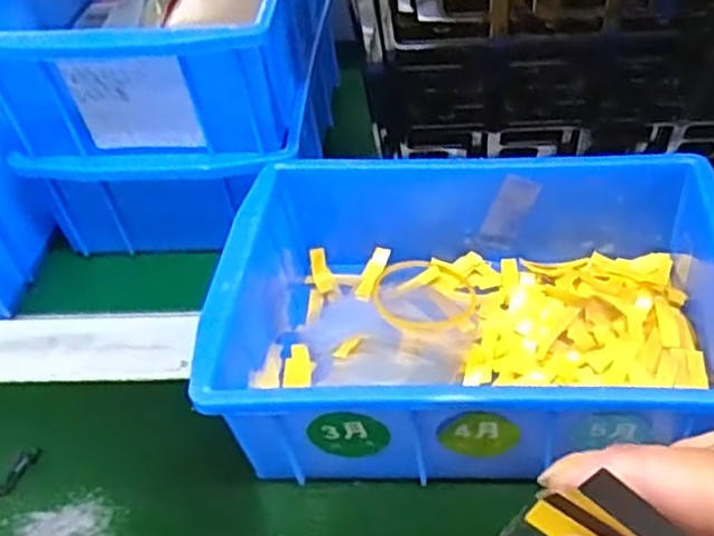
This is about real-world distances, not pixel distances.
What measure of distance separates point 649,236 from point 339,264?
151 mm

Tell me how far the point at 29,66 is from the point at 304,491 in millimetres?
205

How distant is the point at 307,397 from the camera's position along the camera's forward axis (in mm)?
250

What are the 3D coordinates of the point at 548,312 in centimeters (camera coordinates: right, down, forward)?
(8.6, 2.0, 32.8)

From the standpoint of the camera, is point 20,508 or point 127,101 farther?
point 127,101

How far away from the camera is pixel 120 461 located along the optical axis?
32.5 centimetres

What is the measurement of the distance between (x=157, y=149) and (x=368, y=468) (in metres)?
0.180

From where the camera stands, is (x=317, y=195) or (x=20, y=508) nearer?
(x=20, y=508)

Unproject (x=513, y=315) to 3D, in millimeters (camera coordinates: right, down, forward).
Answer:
(70, 21, 330)

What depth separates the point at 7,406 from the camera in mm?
352

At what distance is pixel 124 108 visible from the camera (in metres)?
0.357

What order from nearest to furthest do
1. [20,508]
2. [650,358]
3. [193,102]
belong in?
[650,358] < [20,508] < [193,102]

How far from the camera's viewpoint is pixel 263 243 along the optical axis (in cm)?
32.2

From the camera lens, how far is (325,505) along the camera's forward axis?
0.294 meters

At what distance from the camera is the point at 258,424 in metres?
0.272

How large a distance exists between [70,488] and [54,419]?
38mm

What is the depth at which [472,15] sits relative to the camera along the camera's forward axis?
0.305m

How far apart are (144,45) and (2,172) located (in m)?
0.106

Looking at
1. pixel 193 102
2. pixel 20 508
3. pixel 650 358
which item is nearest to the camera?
pixel 650 358

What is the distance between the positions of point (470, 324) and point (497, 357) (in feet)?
0.072

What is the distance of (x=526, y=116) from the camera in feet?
1.185

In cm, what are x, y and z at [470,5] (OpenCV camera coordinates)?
(4.5, -10.3, 30.0)

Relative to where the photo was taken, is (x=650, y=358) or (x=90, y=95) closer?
(x=650, y=358)
